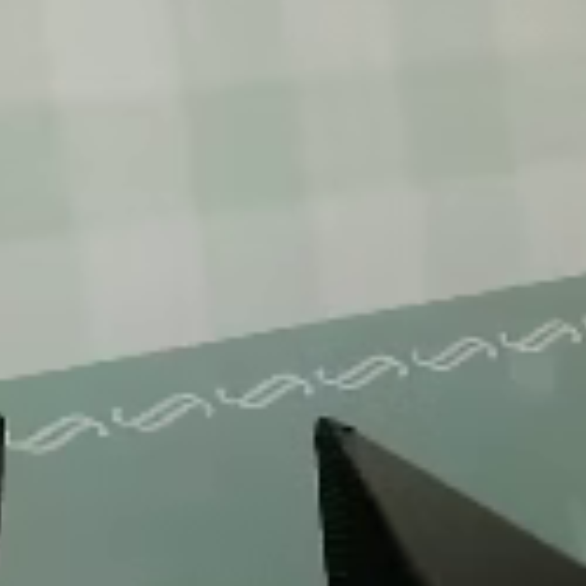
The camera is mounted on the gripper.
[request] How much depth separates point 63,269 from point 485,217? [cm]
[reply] 5.9 centimetres, approximately.
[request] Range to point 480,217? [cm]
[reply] Its depth is about 38.8 centimetres.
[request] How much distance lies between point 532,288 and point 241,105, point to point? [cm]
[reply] I'd say 12.2 centimetres.
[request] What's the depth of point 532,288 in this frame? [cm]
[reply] Estimated at 39.6 centimetres.
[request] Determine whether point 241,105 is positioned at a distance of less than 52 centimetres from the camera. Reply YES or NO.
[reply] YES.
